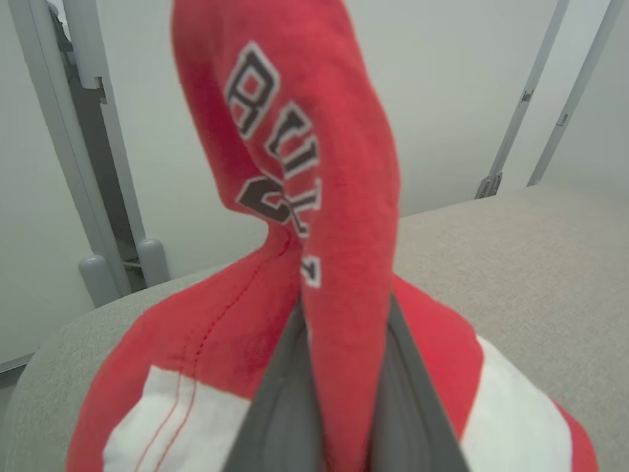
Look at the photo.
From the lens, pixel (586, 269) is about 38 cm away.
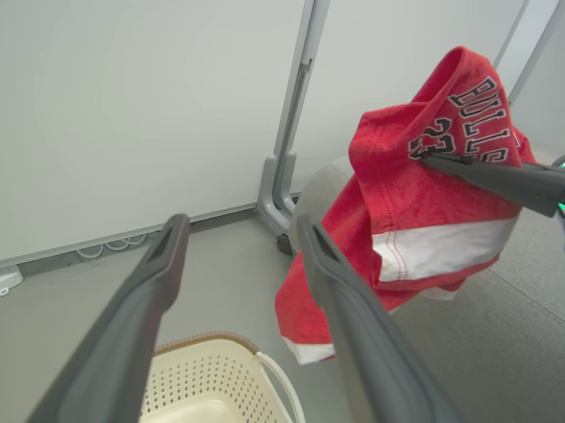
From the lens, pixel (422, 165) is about 21 cm away.
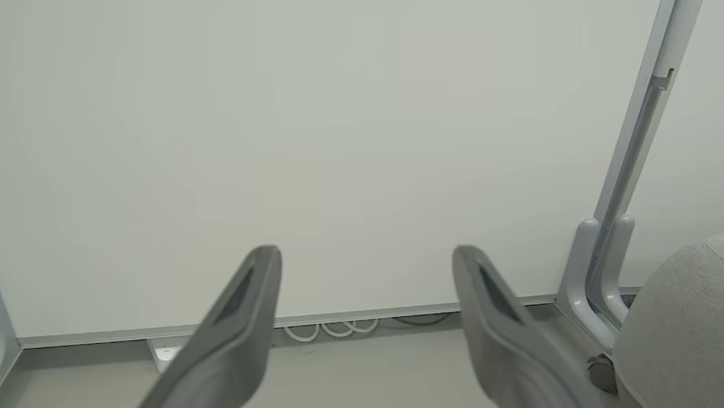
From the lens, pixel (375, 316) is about 80 cm away.
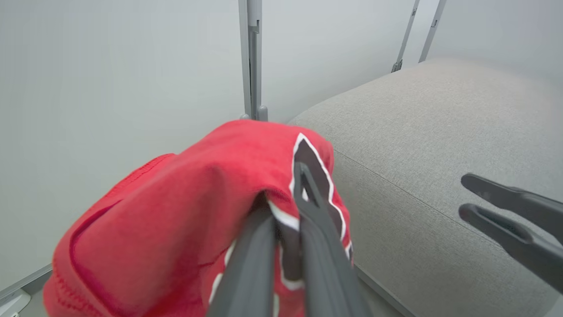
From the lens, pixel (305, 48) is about 82 cm away.
